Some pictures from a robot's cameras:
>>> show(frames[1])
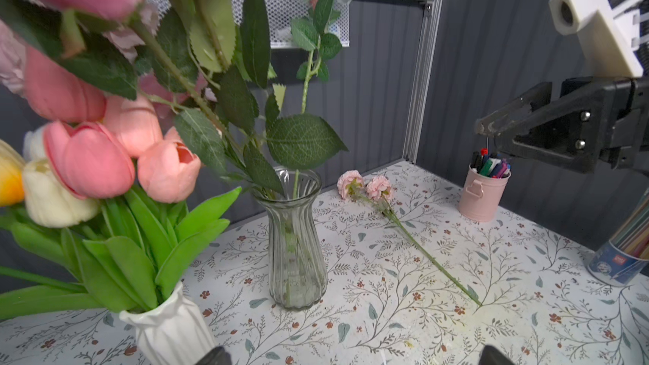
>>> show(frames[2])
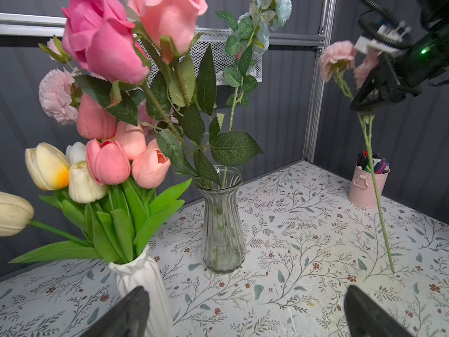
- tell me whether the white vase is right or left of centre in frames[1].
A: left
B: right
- A
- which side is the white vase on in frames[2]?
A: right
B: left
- B
